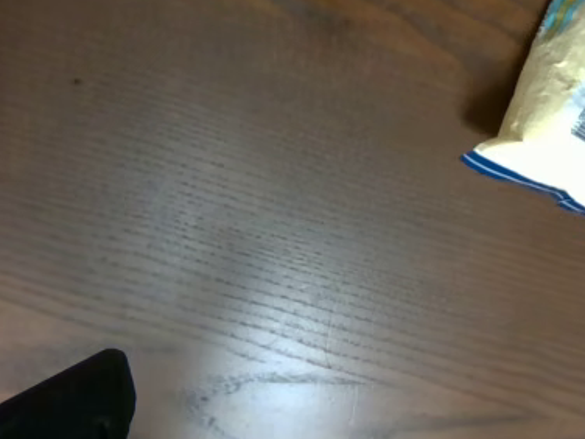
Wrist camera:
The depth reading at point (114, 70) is 242 millimetres.
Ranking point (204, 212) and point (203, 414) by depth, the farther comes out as point (203, 414).
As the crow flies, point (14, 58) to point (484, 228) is 236 millimetres.
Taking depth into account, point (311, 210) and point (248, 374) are 103 millimetres apart.
